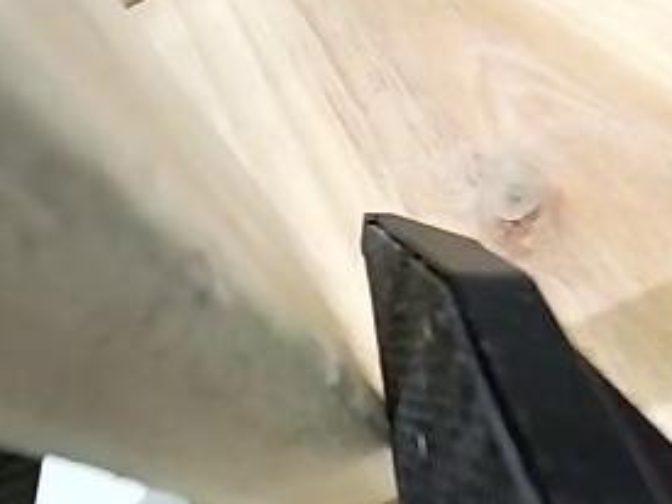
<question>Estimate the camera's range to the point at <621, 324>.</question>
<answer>approximately 0.129 m</answer>
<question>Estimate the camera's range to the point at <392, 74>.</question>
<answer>approximately 0.176 m</answer>
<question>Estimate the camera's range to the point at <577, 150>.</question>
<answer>approximately 0.152 m</answer>
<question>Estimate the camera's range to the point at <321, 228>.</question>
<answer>approximately 0.151 m</answer>
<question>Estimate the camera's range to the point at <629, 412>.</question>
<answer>approximately 0.070 m</answer>
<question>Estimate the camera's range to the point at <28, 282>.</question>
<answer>approximately 0.048 m</answer>
